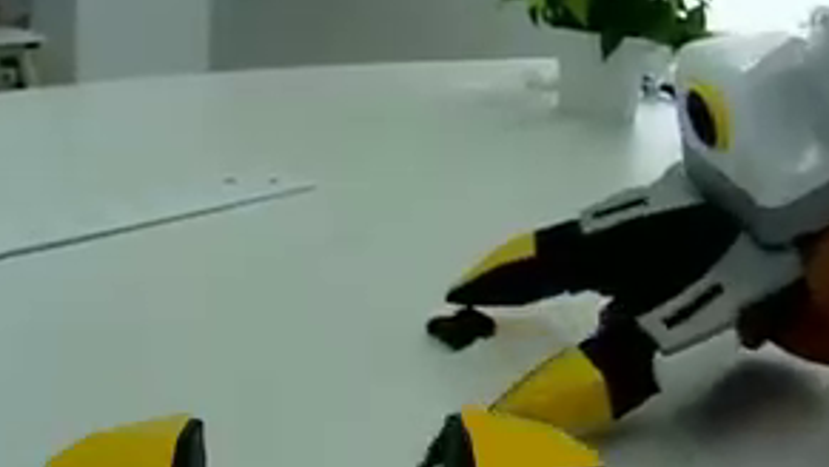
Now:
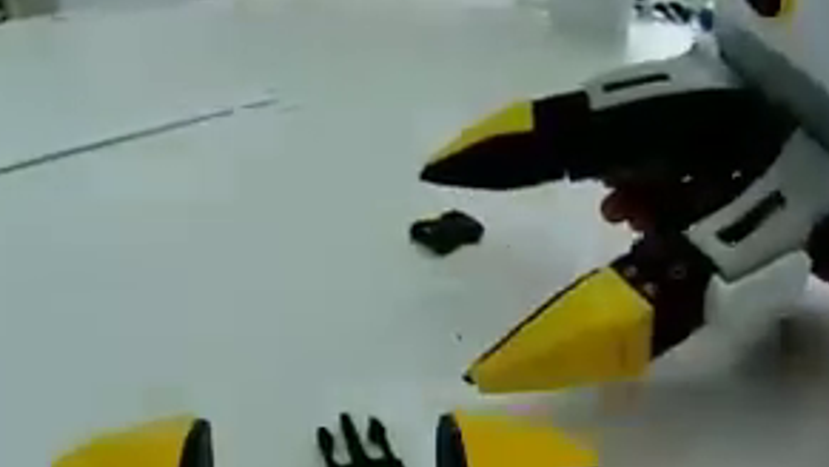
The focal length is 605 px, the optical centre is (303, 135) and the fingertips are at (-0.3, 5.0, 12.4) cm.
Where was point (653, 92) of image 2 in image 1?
[634, 215]
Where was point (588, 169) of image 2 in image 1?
[582, 285]
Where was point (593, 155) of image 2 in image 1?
[585, 276]
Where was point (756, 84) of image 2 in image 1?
[713, 198]
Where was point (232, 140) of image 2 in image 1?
[256, 229]
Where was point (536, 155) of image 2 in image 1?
[538, 278]
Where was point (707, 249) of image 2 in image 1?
[653, 331]
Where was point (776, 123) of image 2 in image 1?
[727, 228]
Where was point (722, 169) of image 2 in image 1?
[684, 269]
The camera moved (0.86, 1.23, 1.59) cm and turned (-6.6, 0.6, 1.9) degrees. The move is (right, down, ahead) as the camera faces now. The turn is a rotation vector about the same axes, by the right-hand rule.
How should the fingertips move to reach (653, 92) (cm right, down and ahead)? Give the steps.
Same point in image 1: (634, 215)
Lens distortion: too large to triangulate
Estimated depth ≈ 19.2 cm
Right of the camera ≈ 12.7 cm
Down from the camera ≈ -1.5 cm
Offset = (right, down, depth) - fingertips = (12.7, -1.5, 19.2) - (-0.3, 5.0, 12.4) = (13.0, -6.5, 6.8) cm
Would closing now pinch that exact spot? no
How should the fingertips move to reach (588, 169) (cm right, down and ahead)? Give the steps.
Same point in image 1: (582, 285)
Lens distortion: too large to triangulate
Estimated depth ≈ 21.4 cm
Right of the camera ≈ 10.9 cm
Down from the camera ≈ 1.3 cm
Offset = (right, down, depth) - fingertips = (10.9, 1.3, 21.4) - (-0.3, 5.0, 12.4) = (11.2, -3.7, 9.0) cm
Would closing now pinch that exact spot? no
